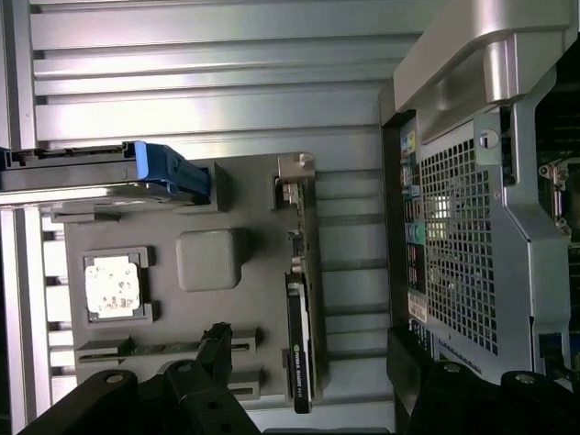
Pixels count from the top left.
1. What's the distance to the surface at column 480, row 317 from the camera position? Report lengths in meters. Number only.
0.191
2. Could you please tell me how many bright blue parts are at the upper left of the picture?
Just one.
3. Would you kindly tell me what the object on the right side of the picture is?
It appears to be a silver metal computer case with a perforated grille panel.
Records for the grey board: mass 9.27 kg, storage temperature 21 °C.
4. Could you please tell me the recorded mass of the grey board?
9.27 kg
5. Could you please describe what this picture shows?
A grey mock-up of a computer board with several parts fitted to it lies on a ribbed metallic surface beside a silver computer case, with dark gripper parts along the bottom edge.
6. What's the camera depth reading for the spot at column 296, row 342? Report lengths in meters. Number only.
0.237
